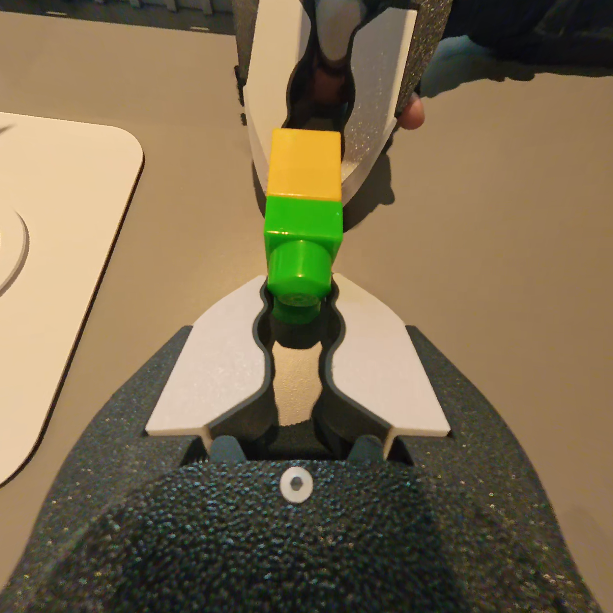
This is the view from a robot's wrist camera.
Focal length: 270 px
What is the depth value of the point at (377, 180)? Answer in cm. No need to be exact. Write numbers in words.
twenty centimetres
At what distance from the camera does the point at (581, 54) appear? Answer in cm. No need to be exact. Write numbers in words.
twenty-five centimetres
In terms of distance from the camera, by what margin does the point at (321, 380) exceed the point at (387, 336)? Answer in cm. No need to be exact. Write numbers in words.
six centimetres
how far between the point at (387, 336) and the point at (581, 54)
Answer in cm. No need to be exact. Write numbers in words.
thirty-seven centimetres
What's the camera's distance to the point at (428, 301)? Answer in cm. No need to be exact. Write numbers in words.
seventeen centimetres
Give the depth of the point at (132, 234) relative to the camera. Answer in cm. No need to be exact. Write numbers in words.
seventeen centimetres
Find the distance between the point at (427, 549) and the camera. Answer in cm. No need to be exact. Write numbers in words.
four centimetres
